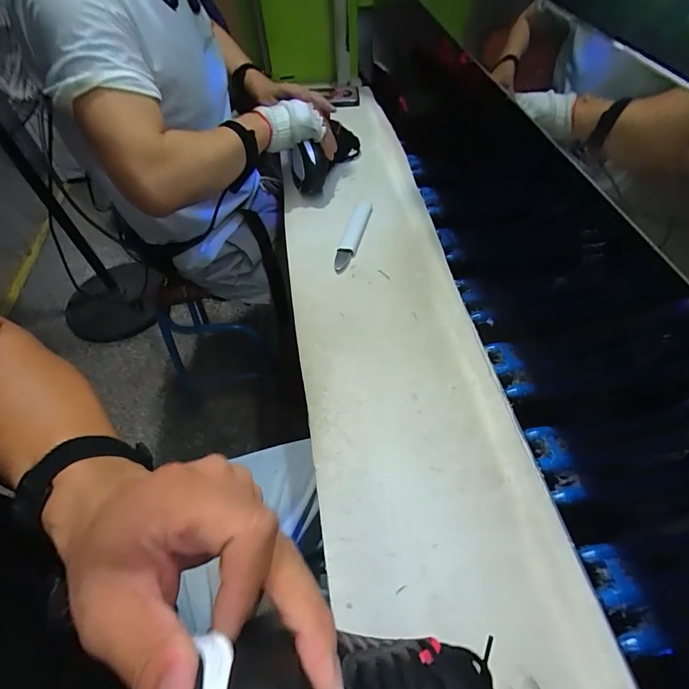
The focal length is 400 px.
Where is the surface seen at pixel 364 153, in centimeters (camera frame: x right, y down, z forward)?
(4.0, -37.9, 78.7)

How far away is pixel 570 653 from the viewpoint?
32.3cm

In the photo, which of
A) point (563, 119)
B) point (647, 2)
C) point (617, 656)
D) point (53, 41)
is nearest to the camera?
point (617, 656)

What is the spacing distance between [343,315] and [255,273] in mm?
367

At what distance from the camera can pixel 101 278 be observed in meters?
1.509

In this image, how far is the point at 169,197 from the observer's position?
1.770 feet

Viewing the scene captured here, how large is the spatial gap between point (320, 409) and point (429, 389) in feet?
0.432

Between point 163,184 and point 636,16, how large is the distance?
0.936 meters

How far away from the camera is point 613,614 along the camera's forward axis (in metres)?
0.393

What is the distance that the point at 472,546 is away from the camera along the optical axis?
373mm

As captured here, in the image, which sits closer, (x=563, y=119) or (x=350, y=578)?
(x=350, y=578)

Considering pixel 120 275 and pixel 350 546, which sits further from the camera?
pixel 120 275

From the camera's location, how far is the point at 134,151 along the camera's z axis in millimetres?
505

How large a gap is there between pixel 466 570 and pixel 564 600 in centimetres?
8.4

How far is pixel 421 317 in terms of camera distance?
540mm

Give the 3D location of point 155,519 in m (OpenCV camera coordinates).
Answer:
(-0.077, 0.072, 0.163)

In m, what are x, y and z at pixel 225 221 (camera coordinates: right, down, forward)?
(-0.240, -0.250, 0.804)

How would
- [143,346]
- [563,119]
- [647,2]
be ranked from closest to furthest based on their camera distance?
1. [563,119]
2. [647,2]
3. [143,346]

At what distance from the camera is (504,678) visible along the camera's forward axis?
0.314 meters

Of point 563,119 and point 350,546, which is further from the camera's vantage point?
point 563,119

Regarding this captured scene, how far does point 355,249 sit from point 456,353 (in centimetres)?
23.0

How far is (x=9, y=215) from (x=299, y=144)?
1.522 m

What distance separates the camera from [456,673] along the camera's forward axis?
0.737ft
